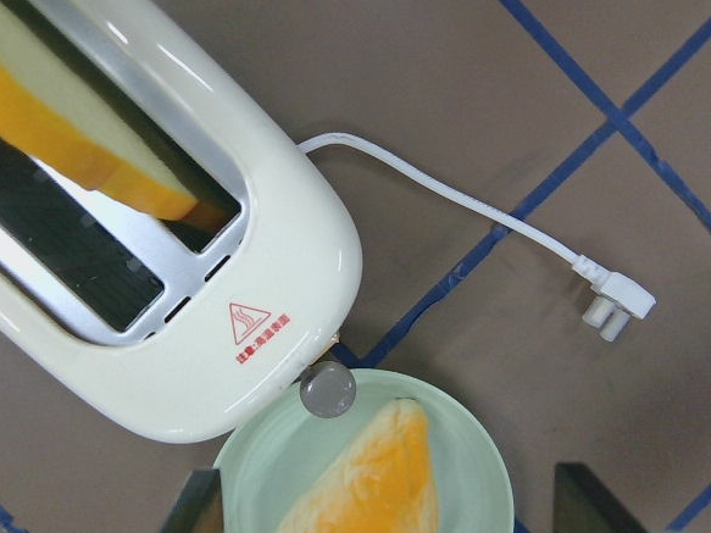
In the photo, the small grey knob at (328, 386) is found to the left of the gripper.
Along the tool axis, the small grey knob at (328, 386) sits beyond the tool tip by 0.079m.
